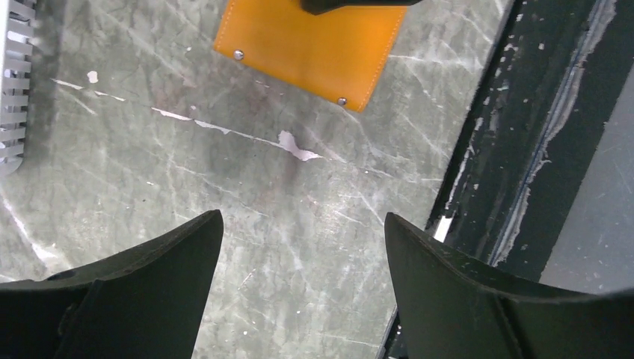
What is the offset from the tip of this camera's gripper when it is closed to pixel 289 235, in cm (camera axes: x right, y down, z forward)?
(-1.4, 2.3, 9.4)

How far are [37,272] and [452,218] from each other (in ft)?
1.007

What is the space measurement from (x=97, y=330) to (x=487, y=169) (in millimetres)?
273

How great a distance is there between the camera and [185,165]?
0.219m

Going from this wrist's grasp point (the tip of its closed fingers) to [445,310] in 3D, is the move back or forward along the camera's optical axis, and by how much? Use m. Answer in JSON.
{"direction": "back", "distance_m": 0.070}

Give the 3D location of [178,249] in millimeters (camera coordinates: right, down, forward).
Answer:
(-43, 21, 101)

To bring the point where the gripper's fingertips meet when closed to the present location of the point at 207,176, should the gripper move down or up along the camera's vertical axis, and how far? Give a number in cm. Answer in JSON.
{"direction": "up", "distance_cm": 2.1}

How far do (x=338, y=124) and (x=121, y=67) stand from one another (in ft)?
0.474

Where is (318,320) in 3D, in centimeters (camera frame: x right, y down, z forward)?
(0.2, 11.4, 26.4)

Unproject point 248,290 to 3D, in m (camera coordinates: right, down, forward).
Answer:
(-0.052, 0.083, 0.247)

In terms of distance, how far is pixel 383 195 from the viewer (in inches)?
9.90

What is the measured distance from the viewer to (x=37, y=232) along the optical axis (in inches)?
8.26

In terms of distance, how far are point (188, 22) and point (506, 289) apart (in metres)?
0.218

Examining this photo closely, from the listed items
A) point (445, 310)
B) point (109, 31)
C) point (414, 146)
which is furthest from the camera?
point (414, 146)

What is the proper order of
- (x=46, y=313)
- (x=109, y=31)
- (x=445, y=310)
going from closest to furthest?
(x=46, y=313)
(x=445, y=310)
(x=109, y=31)

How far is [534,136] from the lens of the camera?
0.865 ft

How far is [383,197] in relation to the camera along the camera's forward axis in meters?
0.252

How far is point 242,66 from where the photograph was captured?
213 millimetres

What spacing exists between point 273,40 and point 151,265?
0.161 meters

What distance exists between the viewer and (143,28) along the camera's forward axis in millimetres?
197

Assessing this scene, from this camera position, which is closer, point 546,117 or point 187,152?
point 187,152

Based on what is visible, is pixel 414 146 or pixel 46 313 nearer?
pixel 46 313

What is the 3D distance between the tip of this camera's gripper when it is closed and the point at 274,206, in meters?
0.091

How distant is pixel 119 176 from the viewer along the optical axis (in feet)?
0.697

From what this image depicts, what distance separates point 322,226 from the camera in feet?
0.810

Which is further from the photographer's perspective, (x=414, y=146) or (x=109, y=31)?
(x=414, y=146)

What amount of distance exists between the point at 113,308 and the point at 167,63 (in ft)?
0.578
